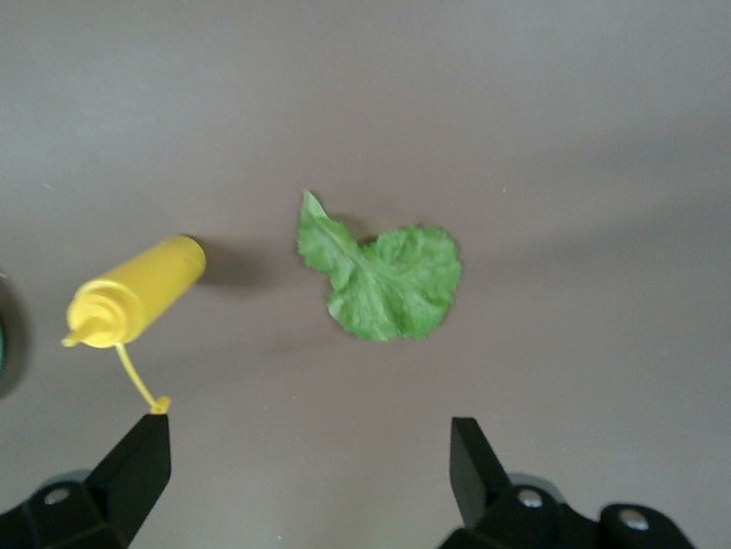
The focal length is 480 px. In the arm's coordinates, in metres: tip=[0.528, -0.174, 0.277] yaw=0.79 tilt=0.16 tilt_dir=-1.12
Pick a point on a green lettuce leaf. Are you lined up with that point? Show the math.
Green lettuce leaf: pixel (380, 278)
Where the gripper would land: (346, 242)
Error right in the picture ≈ 0.030 m
Error up in the picture ≈ -0.035 m
Picture right, in the arm's axes = (cos(yaw), sin(yaw)) = (cos(0.79), sin(0.79)) = (0.704, 0.710)
Picture up, in the arm's axes = (-sin(yaw), cos(yaw)) = (-0.710, 0.704)
Move = error right * picture right + error up * picture up = 0.030 * (0.704, 0.710) + (-0.035) * (-0.710, 0.704) = (0.046, -0.003) m
New position = tip + move = (0.528, -0.174) + (0.046, -0.003) = (0.574, -0.177) m
Length of the move = sqrt(0.046^2 + (-0.003)^2) = 0.046 m
Lined up (within 0.02 m)? 0.046 >= 0.02, so no
